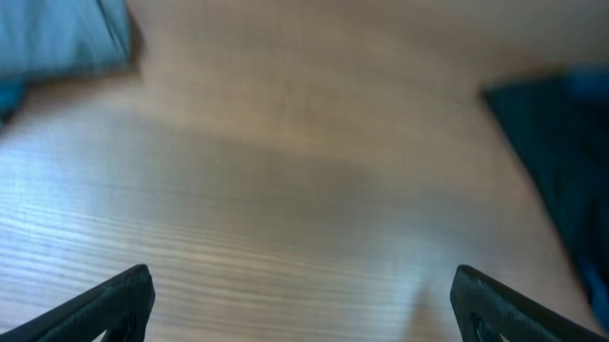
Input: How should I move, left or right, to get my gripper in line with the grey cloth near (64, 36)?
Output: left
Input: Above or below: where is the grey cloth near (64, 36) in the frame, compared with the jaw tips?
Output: above
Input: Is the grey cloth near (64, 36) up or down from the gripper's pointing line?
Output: up
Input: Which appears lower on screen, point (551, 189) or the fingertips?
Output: the fingertips
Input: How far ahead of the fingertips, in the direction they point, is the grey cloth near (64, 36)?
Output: 0.253 m
